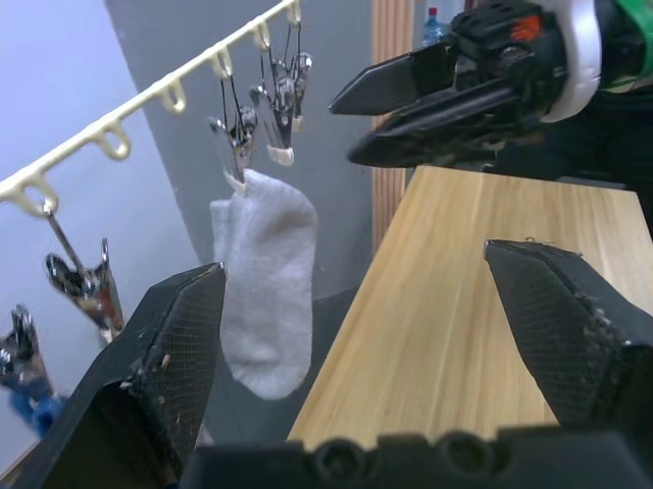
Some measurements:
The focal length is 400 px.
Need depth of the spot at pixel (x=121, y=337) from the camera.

Looks like 6.9 cm.

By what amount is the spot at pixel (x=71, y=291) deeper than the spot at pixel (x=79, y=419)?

That's about 10.4 cm.

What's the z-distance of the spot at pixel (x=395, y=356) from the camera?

It's about 35.4 cm away.

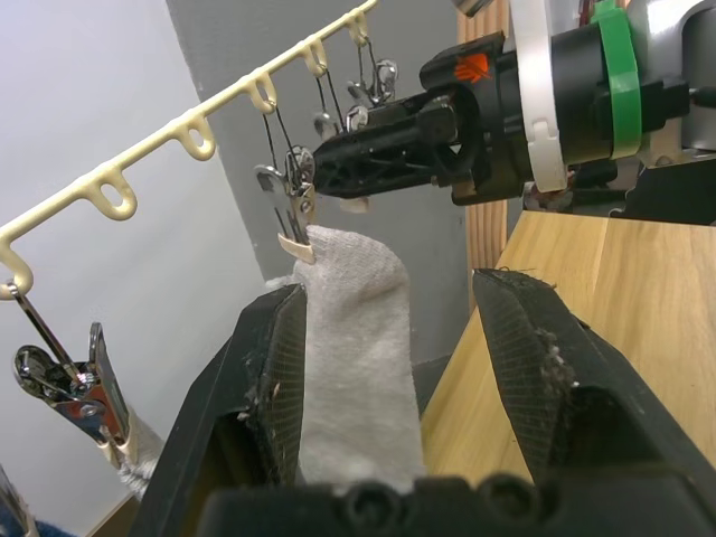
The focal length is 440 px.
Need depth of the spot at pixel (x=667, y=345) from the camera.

Looks like 37.2 cm.

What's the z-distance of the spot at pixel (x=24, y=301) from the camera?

It's about 12.4 cm away.

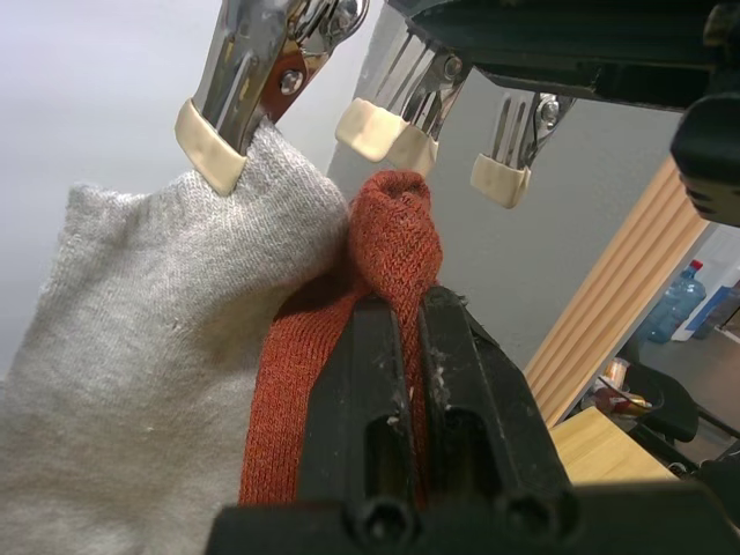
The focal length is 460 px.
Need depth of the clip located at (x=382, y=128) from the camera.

Looks like 10.8 cm.

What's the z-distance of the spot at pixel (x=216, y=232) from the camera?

It's about 9.3 cm away.

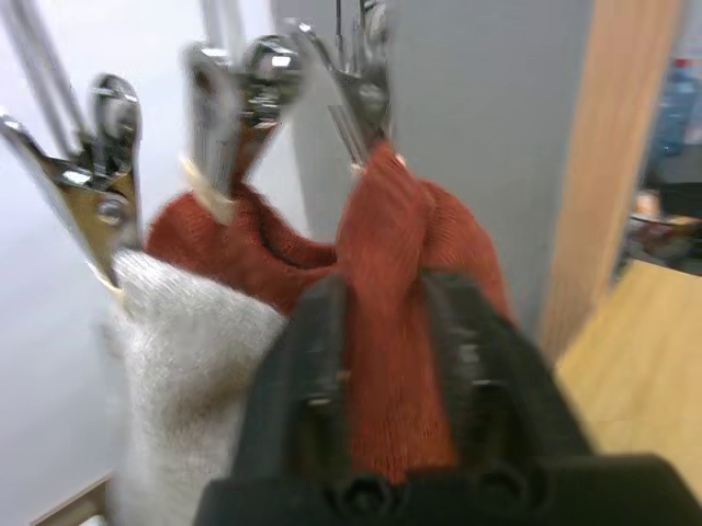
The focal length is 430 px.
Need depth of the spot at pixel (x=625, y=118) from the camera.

Looks like 29.0 cm.

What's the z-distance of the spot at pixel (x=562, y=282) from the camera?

It's about 36.9 cm away.

